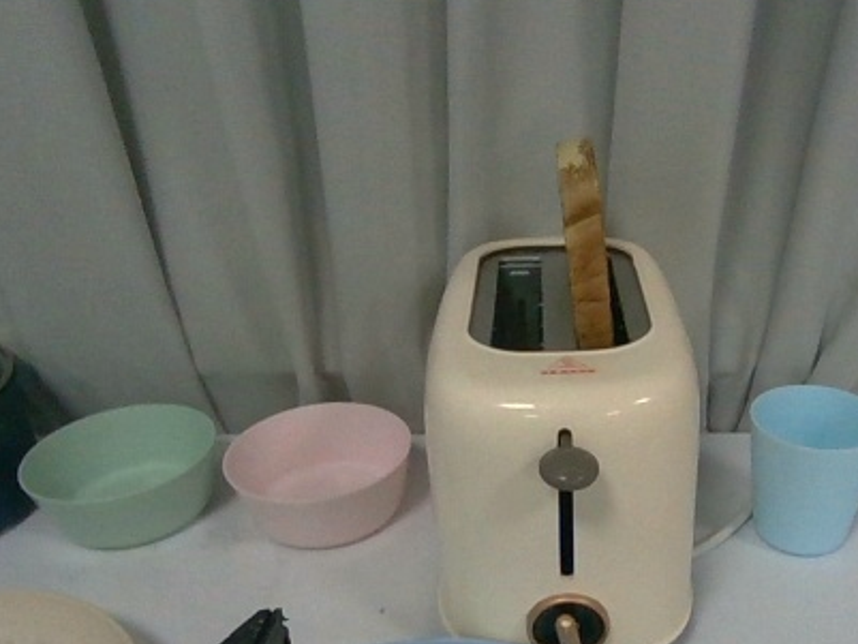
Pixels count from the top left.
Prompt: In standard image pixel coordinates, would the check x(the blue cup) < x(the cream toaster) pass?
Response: no

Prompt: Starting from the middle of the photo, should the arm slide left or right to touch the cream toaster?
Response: right

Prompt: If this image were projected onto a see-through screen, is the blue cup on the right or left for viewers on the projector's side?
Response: right

